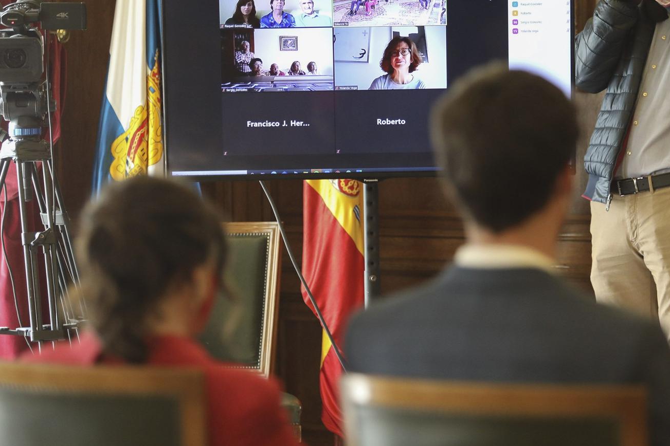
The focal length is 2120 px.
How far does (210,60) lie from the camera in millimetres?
6254

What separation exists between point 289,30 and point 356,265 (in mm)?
1591

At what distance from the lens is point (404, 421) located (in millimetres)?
2232

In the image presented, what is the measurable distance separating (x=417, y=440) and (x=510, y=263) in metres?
0.31

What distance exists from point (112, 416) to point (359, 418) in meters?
0.30

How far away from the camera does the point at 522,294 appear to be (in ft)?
7.83

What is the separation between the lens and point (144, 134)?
753 centimetres

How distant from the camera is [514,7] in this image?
6204 mm

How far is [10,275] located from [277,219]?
899 mm

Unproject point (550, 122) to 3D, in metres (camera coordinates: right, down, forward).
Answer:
(0.25, -0.12, 2.43)

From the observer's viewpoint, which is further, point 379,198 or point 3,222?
point 379,198

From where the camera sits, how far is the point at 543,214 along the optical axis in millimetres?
2524

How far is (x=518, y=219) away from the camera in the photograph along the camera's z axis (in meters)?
2.49

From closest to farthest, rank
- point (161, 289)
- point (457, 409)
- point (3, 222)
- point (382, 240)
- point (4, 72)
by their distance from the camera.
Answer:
1. point (457, 409)
2. point (161, 289)
3. point (4, 72)
4. point (3, 222)
5. point (382, 240)

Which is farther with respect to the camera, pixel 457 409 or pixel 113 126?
pixel 113 126

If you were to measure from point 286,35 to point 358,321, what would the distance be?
368 cm

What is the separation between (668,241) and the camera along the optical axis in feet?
20.0

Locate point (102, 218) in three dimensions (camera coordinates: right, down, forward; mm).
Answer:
(-278, -6, 2530)

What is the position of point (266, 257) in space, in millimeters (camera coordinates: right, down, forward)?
(-228, 113, 7013)

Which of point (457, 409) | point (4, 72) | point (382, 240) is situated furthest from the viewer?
point (382, 240)

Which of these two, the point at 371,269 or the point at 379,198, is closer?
the point at 371,269

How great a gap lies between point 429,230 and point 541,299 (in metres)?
6.27

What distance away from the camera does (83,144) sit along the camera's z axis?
793 cm
